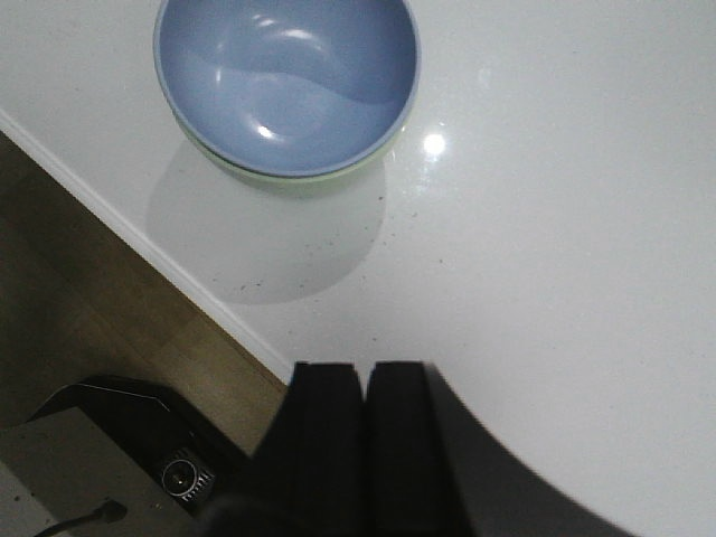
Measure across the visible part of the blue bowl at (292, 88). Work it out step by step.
Actual size ≈ 12.7 cm
Opposite edges: (162, 88), (414, 88)
Size in pixels = 414 - 162 = 252 px
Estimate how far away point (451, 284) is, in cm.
32.1
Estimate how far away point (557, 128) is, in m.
0.362
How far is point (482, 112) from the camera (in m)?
0.364
